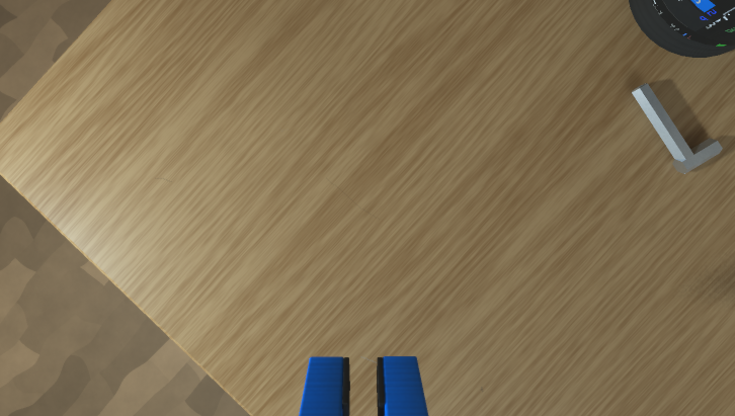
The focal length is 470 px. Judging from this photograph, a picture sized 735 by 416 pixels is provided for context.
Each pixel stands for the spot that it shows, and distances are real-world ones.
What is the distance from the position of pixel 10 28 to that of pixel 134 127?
918 millimetres

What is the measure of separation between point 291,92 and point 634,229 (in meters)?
0.170

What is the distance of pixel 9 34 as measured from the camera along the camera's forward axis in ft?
2.877

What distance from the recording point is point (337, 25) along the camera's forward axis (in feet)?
0.721

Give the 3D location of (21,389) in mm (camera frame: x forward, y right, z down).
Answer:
(868, -643, 337)

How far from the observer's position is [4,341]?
0.870m

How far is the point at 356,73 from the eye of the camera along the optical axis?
8.63 inches

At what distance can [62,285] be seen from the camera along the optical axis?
868 millimetres

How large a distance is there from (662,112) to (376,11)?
13.6 centimetres

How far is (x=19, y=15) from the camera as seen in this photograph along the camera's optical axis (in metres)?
0.877

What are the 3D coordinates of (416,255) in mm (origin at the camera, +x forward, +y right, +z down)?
(217, 23, 22)

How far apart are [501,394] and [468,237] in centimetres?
7.3

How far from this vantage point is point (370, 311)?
0.714 ft

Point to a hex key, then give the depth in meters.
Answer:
(672,135), 0.208 meters

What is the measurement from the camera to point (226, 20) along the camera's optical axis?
221 mm
